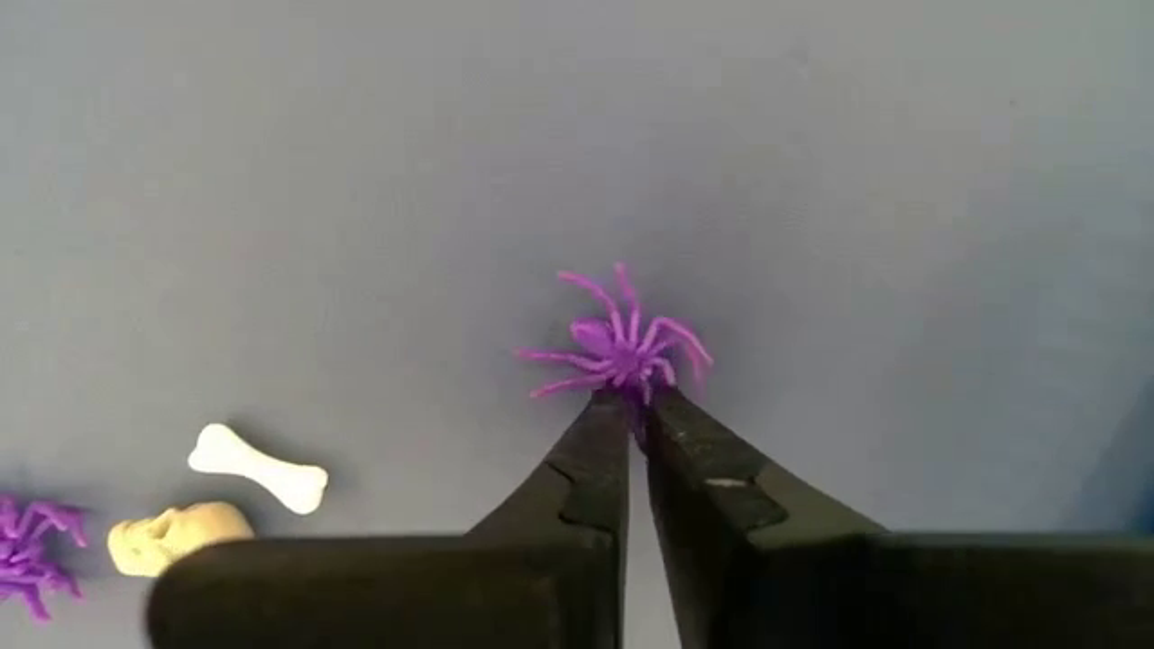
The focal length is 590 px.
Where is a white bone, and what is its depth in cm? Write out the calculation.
Pixel: (226, 457)
Endpoints: (197, 442), (321, 497)
Size in the image = √((321 − 197)² + (497 − 442)²) = 136 px
True size ≈ 2.5 cm
Depth = focal length × true size ÷ size in the image = 590 × 2.5 ÷ 136 = 10.8 cm
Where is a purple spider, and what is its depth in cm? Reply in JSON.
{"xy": [626, 359], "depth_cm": 10.6}
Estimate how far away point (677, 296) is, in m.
0.10
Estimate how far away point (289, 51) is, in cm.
9.4
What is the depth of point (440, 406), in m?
0.11
